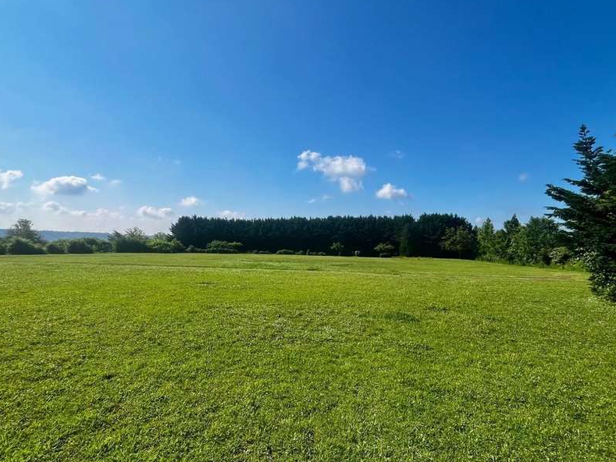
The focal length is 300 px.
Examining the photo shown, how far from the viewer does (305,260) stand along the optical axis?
32.1 m

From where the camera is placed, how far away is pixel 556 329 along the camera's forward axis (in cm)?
737

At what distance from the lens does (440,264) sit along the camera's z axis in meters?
33.6

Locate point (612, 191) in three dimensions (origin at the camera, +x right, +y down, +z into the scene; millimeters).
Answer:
(10179, -1265, 10086)

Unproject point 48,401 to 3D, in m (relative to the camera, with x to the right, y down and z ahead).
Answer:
(-3.55, 2.35, 4.14)

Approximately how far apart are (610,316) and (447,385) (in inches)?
282

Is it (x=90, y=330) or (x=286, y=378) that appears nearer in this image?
(x=286, y=378)

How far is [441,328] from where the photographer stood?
7447mm

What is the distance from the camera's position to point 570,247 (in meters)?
12.1

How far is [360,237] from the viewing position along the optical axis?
75227mm

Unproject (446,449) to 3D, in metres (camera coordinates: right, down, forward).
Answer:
(1.62, 2.57, 3.47)

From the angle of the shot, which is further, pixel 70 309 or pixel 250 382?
pixel 70 309

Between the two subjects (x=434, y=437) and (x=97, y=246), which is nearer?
(x=434, y=437)

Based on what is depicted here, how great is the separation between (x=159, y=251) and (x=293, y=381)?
197 feet

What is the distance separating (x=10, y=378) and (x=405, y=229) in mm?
69719

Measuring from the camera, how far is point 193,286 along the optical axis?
1139cm

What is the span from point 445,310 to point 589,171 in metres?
8.54

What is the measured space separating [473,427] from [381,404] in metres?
1.19

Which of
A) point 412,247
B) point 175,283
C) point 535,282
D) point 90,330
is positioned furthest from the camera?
point 412,247

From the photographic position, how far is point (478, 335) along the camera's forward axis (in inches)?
276

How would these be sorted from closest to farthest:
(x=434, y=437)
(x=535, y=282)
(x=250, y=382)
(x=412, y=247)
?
(x=434, y=437) < (x=250, y=382) < (x=535, y=282) < (x=412, y=247)

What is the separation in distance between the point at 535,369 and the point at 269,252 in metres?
68.5

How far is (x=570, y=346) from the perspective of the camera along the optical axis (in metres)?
6.44
